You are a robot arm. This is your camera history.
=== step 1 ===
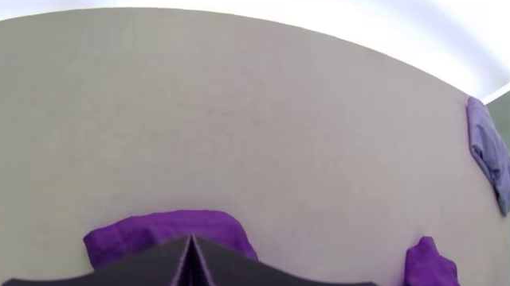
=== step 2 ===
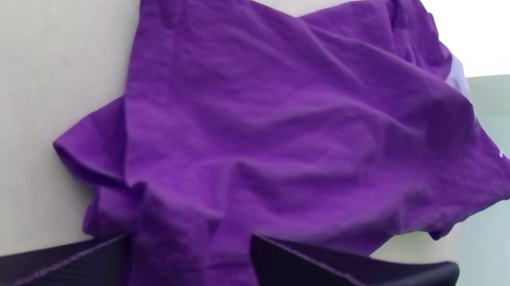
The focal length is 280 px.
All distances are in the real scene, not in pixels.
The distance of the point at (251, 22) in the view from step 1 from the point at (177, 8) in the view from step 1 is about 9.3 centimeters.
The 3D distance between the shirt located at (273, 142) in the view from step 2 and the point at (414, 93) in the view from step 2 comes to 17.2 centimeters.
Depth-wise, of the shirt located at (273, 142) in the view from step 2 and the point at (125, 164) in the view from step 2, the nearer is the point at (125, 164) in the view from step 2.
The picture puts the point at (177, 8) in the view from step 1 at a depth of 29.6 centimeters.
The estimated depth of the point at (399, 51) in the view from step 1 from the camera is 46.4 centimeters.
